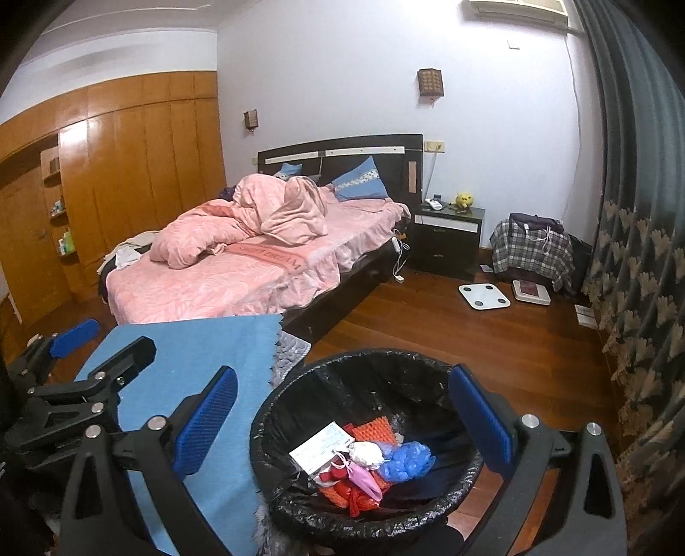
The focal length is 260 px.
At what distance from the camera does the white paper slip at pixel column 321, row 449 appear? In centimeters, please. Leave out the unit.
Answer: 38.2
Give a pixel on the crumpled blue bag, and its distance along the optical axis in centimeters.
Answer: column 405, row 461, 34.4 centimetres
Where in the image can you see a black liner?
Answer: column 295, row 380
